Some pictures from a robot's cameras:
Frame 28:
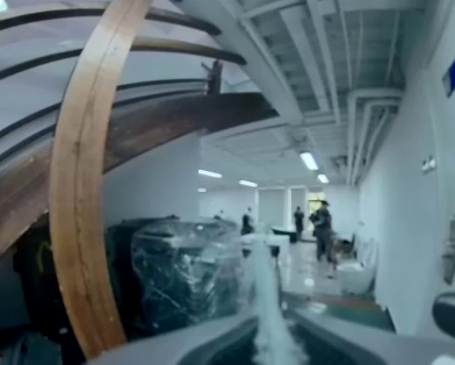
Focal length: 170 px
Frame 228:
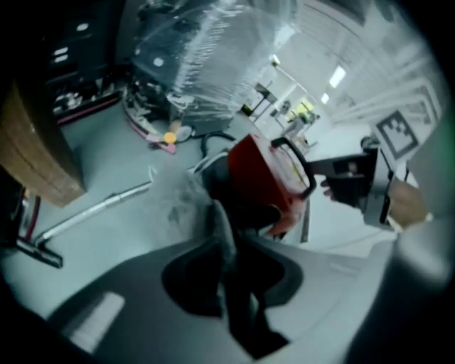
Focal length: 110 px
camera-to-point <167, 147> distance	0.5 m.
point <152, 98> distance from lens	0.4 m.
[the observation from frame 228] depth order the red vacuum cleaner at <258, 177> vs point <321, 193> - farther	Point <321, 193>.
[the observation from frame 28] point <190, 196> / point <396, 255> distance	2.7 m.
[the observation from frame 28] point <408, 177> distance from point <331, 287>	2.3 m.
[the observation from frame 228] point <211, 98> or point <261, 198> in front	Point <261, 198>.
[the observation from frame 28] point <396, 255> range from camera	1.1 m.
